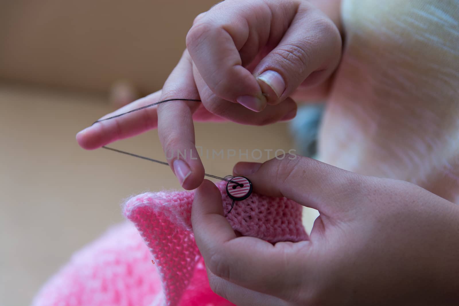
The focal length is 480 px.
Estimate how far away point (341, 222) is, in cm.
19.5
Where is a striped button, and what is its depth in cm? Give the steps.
Position in the image: (239, 188)
Edges: (226, 192), (251, 184)
Apparent span = √((251 - 226)² + (192 - 184)²) = 26 px
Physical span ≈ 1.2 cm
Distance from the camera = focal length · physical span / apparent span = 480 · 1.2 / 26 = 22.2 cm
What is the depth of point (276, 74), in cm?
20.3
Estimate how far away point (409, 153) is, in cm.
26.2
